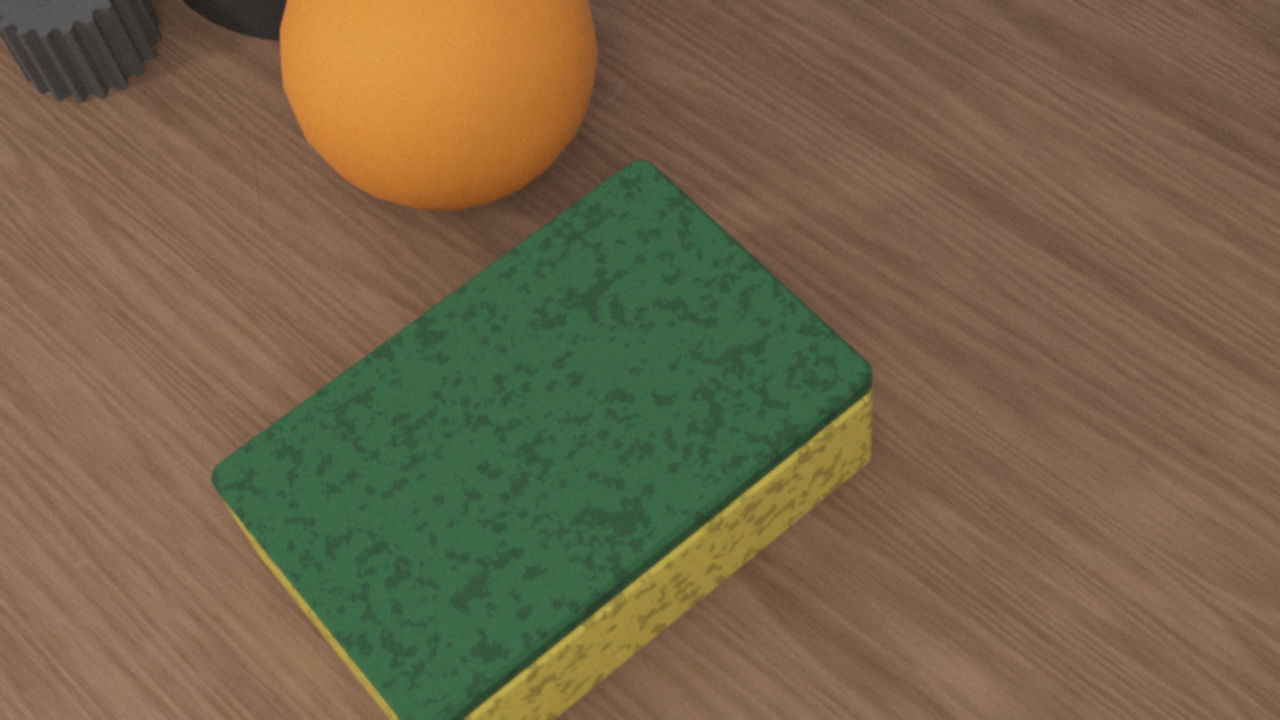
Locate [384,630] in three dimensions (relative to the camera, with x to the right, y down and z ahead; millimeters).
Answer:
(-45, 47, 327)

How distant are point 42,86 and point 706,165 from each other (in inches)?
6.30

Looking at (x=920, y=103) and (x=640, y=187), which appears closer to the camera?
(x=640, y=187)

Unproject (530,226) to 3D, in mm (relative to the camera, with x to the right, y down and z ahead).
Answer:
(-24, -29, 410)

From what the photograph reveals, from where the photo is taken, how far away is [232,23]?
444mm

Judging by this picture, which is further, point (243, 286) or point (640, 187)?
point (243, 286)

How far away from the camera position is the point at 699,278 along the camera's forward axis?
35.7cm

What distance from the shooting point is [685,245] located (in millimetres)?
361

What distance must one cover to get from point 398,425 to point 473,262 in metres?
0.07

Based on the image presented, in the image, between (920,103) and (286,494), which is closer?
(286,494)

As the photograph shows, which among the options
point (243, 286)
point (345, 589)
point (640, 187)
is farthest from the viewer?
point (243, 286)

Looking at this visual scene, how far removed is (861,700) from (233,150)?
0.19 meters

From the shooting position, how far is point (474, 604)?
0.33m

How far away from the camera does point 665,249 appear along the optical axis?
36.1 cm

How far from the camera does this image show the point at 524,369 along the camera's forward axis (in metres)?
0.35

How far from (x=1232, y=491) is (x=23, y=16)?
28.2 cm

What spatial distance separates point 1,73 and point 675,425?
0.21 meters

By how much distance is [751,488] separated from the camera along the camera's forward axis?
0.34 m

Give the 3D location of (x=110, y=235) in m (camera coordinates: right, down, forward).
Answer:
(-0.119, -0.028, 0.421)

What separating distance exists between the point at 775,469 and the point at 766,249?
73 mm

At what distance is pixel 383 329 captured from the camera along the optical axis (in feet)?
1.31

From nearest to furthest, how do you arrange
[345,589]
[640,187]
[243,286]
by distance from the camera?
[345,589] < [640,187] < [243,286]

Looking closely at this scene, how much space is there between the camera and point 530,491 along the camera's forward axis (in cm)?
33.8
